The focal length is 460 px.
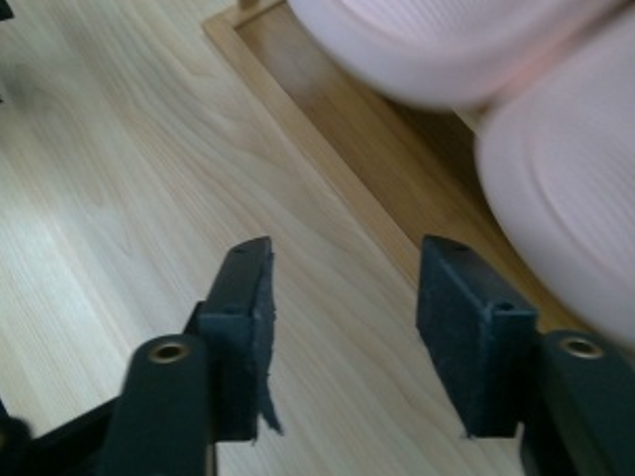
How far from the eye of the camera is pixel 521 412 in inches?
3.14

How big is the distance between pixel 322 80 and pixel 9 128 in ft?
0.855

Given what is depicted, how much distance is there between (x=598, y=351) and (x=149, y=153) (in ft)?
1.151

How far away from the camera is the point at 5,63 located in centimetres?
38.3

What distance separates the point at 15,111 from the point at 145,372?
0.400 m

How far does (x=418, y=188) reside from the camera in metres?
0.351

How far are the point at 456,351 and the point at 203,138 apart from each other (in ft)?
1.044

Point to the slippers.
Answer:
[629, 178]

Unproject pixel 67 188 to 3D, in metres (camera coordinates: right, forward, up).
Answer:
(-0.196, 0.351, 0.039)

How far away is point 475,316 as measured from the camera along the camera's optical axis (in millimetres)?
78

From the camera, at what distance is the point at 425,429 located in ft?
1.001

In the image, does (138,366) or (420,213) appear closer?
(138,366)

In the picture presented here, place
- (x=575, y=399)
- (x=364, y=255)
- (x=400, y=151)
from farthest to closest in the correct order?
(x=400, y=151) → (x=364, y=255) → (x=575, y=399)

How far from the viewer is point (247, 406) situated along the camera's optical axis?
7.7cm

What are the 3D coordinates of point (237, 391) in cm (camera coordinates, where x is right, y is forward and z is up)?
(-1.4, 7.7, -2.6)

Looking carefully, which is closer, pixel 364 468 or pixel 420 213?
pixel 364 468

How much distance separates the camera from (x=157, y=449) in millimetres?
52

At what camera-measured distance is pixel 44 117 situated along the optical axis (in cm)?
36.9
